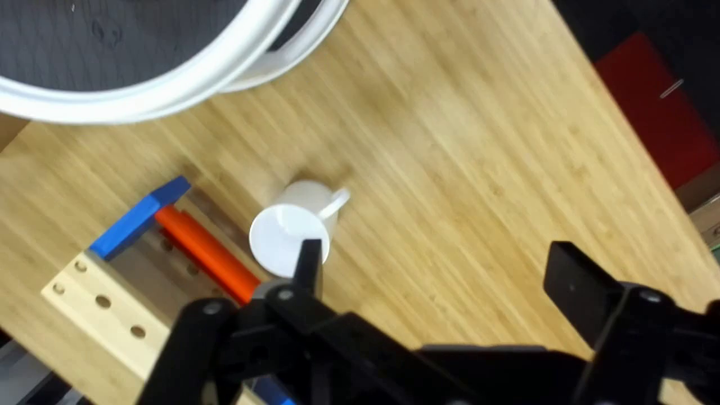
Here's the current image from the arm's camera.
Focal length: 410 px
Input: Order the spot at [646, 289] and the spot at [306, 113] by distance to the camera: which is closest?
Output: spot at [646, 289]
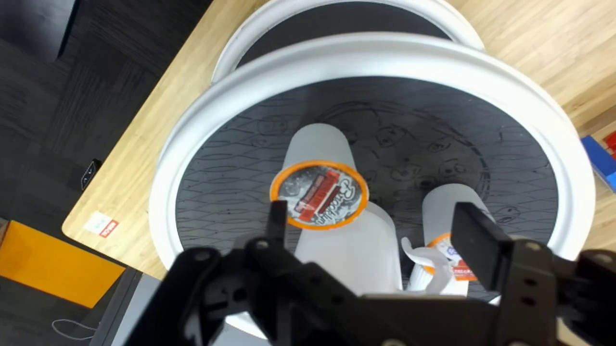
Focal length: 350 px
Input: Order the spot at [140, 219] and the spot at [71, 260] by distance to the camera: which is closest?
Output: spot at [140, 219]
